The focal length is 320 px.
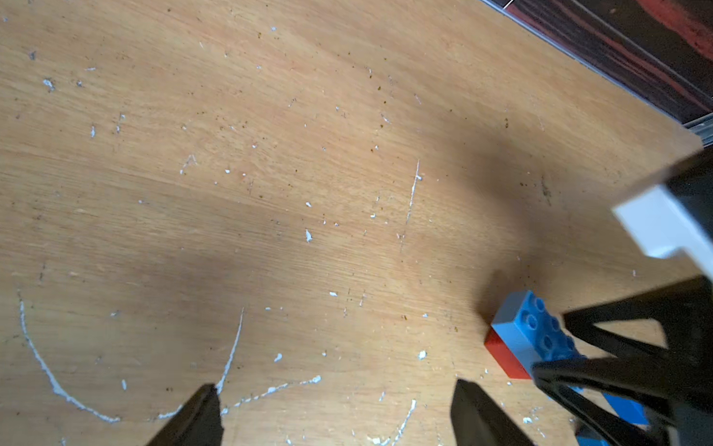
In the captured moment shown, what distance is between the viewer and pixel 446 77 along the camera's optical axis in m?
0.345

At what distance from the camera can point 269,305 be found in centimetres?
18.7

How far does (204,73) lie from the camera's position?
0.213 m

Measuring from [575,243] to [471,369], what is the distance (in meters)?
0.198

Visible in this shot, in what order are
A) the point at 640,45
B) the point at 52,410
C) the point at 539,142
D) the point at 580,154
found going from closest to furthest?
the point at 52,410 < the point at 539,142 < the point at 580,154 < the point at 640,45

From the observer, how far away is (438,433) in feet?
0.708

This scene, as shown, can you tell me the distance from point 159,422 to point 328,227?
13.4 centimetres

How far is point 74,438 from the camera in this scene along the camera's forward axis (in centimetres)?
13.2

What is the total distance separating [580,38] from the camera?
53.4 centimetres

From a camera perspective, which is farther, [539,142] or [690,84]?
[690,84]

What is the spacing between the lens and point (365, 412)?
0.646 ft

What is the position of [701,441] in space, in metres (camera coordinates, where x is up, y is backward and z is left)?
(-0.082, -0.144, -0.137)

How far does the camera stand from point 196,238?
17.9cm

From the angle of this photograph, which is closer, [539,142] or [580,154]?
[539,142]

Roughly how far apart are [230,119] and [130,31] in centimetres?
8.2

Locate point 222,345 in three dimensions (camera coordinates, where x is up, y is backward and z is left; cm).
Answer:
(-6.1, -17.0, 7.2)

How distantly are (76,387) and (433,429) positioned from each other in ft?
0.648

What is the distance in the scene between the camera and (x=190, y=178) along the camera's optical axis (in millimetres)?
187

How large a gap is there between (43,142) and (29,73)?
0.041 m

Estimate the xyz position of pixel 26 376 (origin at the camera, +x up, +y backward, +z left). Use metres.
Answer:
(-0.062, -0.130, 0.142)

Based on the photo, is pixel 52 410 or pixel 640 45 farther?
pixel 640 45

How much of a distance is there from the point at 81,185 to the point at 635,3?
0.688 m

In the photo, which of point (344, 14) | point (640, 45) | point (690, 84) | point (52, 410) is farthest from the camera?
point (690, 84)
